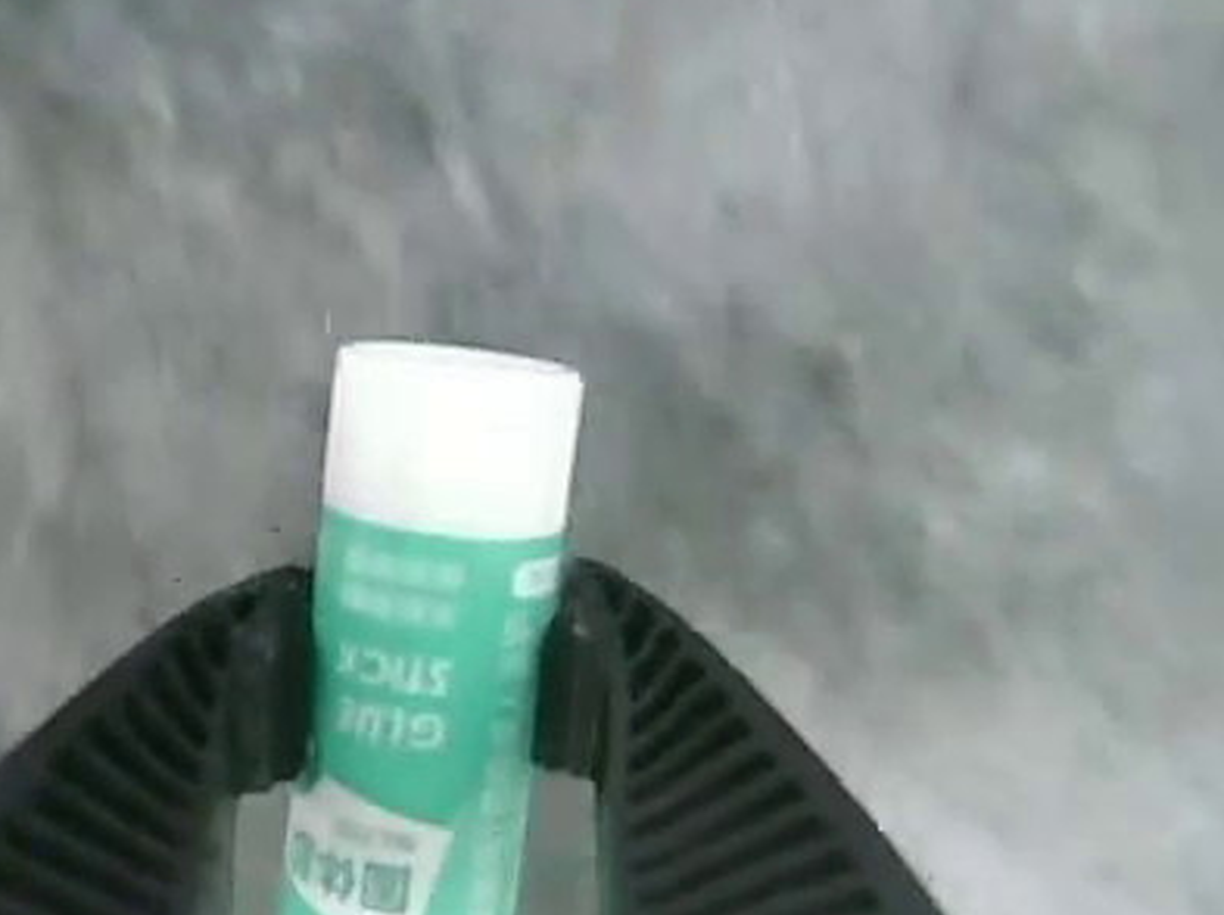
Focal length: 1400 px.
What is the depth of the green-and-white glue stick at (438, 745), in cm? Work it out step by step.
True size ~ 1.9 cm
Endpoints: (310, 732), (533, 756)
Apparent size = sqrt((533 - 310)**2 + (756 - 732)**2) = 224 px
Depth = focal length * true size / apparent size = 1400 * 1.9 / 224 = 11.9 cm
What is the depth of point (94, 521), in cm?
14.1
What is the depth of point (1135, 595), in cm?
13.5
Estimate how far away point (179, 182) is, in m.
0.134
